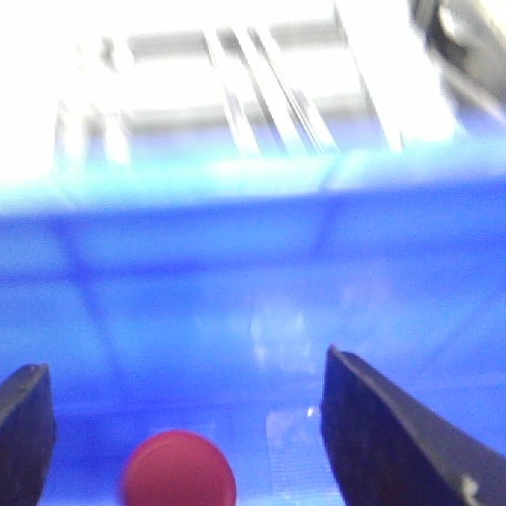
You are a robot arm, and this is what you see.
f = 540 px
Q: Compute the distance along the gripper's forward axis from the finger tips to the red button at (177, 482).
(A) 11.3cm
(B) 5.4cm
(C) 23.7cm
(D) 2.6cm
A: B
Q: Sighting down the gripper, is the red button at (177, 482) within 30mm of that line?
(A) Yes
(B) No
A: B
